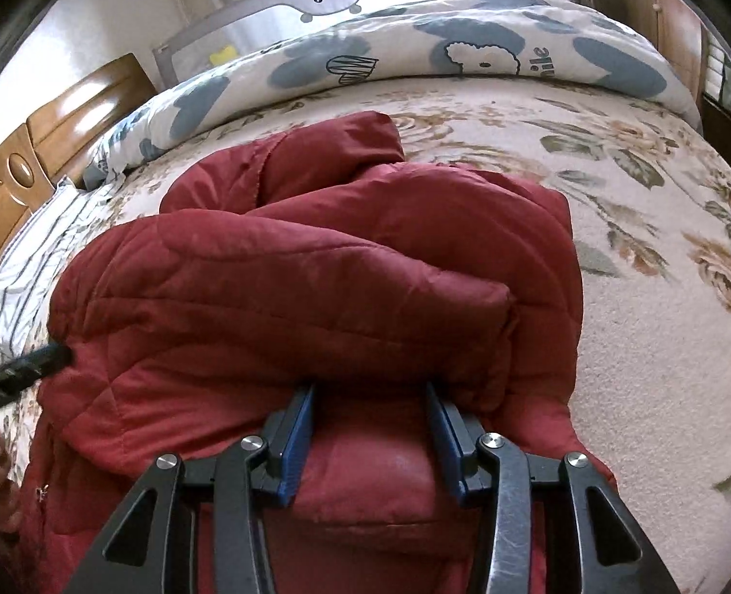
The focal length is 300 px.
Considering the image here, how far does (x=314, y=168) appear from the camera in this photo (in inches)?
8.50

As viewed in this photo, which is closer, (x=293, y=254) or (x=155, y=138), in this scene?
(x=293, y=254)

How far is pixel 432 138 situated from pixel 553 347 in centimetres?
28.8

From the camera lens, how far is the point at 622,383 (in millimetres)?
115

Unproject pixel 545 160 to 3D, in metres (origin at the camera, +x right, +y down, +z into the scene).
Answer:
(0.185, -0.144, 0.245)

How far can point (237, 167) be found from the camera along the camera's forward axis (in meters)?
0.25

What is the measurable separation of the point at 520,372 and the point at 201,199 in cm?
28.9

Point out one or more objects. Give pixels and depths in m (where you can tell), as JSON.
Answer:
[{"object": "flowered bedspread", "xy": [655, 292]}, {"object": "red padded coat", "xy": [316, 288], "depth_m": 0.104}]

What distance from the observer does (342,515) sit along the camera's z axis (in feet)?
0.24

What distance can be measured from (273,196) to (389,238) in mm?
140

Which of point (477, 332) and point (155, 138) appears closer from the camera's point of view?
point (477, 332)

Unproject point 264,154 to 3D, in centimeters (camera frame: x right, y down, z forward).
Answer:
(-9.2, -13.1, 23.9)

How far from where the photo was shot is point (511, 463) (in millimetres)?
63

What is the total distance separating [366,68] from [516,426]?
2.114ft

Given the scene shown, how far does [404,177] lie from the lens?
0.13m

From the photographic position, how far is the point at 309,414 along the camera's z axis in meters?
0.10

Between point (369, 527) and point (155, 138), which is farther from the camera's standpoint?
point (155, 138)

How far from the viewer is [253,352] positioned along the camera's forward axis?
0.365 feet
